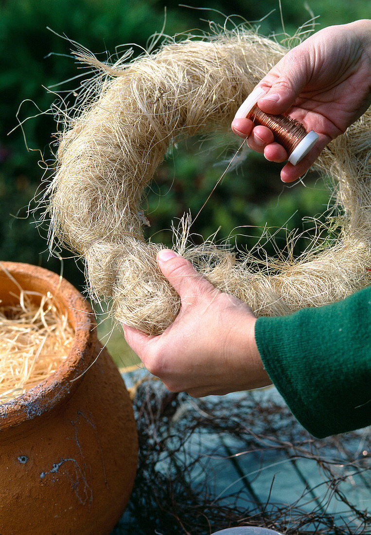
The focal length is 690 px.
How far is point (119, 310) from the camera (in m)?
0.55
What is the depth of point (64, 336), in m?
0.67
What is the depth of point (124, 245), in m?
0.56
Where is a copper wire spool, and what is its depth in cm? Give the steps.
Position in the image: (279, 128)
Endpoints: (245, 101), (309, 150)
Size in pixels = √((309 - 245)² + (150 - 101)²) = 81 px
Real size ≈ 6.8 cm
Depth = focal length · real size / size in pixels = 690 · 6.8 / 81 = 57.9 cm
